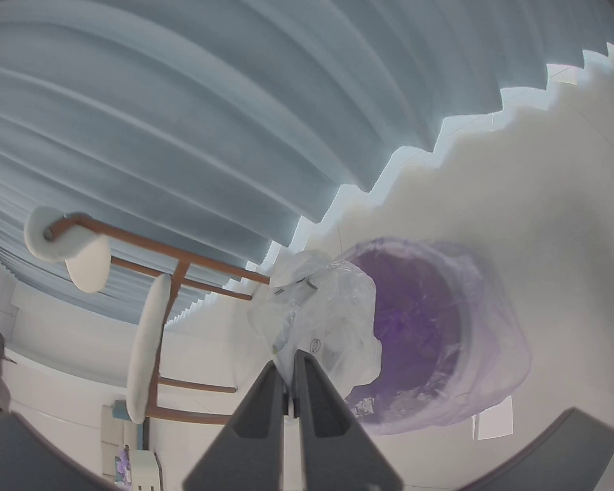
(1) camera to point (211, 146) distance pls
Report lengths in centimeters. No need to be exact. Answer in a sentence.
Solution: The camera is separated from point (211, 146) by 44 centimeters.
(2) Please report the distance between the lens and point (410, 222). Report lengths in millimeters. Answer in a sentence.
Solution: Seen from the camera, point (410, 222) lies at a depth of 484 millimeters.
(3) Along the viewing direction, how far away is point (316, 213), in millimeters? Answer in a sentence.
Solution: The camera is separated from point (316, 213) by 664 millimeters.
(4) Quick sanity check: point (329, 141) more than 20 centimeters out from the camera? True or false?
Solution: True
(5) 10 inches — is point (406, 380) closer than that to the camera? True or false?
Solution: True
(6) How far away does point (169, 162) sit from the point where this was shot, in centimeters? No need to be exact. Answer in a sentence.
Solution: In this image, the depth of point (169, 162) is roughly 49 centimeters.
